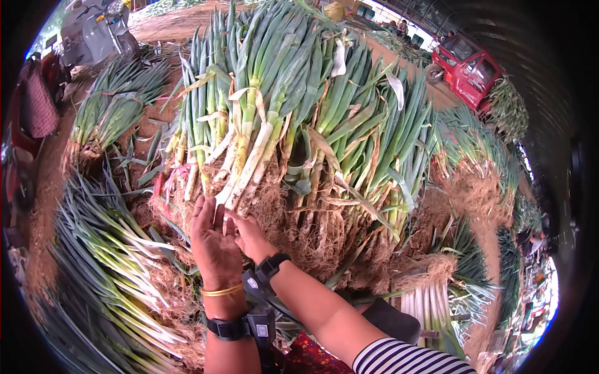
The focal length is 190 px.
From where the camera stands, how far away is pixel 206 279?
20.8 cm

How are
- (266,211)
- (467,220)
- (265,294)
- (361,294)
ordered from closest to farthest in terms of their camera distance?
1. (265,294)
2. (266,211)
3. (361,294)
4. (467,220)

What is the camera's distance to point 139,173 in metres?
0.749

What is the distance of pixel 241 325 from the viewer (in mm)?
199

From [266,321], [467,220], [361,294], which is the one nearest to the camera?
[266,321]

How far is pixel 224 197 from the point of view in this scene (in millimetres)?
449

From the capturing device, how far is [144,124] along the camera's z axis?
87.3 centimetres

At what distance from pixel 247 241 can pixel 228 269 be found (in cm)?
15.3

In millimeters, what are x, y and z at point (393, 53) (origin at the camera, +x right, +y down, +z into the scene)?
(2083, -2645, 2866)

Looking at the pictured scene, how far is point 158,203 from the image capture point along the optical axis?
0.619 m

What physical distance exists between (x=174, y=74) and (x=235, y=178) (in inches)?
49.38

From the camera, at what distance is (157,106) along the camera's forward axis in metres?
0.943

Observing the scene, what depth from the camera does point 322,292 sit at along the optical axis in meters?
0.278

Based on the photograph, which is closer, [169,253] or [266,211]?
[266,211]

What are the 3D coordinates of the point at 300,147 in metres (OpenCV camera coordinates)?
(0.026, -0.107, 0.591)

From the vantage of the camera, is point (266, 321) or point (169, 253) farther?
point (169, 253)

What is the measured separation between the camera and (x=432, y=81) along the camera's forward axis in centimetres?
256.8

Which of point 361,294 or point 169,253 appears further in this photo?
point 361,294

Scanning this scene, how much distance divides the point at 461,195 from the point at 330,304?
1701mm

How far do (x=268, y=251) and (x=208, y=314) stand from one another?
174 millimetres

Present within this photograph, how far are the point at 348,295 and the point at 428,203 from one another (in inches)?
35.05

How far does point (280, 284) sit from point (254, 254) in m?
0.088

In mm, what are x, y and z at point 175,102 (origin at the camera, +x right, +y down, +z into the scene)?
(-774, -536, 1024)
